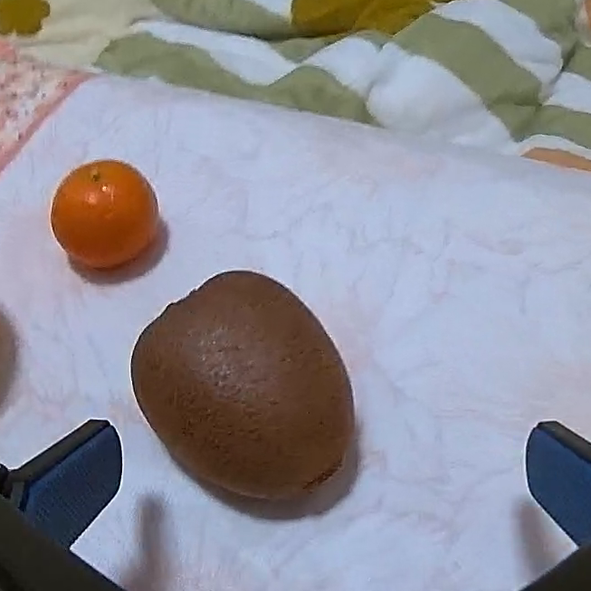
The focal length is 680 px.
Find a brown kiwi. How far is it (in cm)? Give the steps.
Pixel: (243, 383)
Edge pixels: (183, 299), (313, 488)
Apparent size = √((313 - 183)² + (488 - 299)²) = 229 px
True size ≈ 5.9 cm
Depth = focal length · true size / apparent size = 680 · 5.9 / 229 = 17.5 cm
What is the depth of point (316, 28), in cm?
64.4
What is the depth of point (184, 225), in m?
0.24
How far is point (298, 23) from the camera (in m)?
0.64
